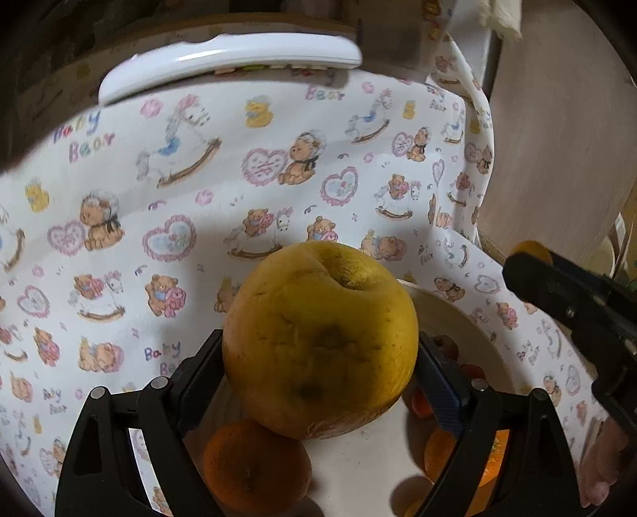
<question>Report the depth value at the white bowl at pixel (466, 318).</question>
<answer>In camera coordinates, the white bowl at pixel (466, 318) has a depth of 141 millimeters.</answer>
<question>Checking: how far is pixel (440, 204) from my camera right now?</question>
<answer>The distance between the lens and pixel (440, 204) is 269 millimeters.</answer>
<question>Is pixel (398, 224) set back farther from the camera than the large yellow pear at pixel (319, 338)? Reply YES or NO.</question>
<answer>YES</answer>
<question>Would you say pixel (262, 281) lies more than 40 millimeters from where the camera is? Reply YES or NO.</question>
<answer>YES</answer>
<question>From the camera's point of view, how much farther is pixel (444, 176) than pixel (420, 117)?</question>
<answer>The camera's distance to pixel (444, 176) is greater than its distance to pixel (420, 117) by 66 millimeters.</answer>
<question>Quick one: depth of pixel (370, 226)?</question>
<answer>The z-distance from the camera to pixel (370, 226) is 216 millimeters.</answer>
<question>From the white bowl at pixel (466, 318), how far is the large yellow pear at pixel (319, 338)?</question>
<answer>Straight-line distance, the white bowl at pixel (466, 318) to the large yellow pear at pixel (319, 338): 123 millimeters.</answer>
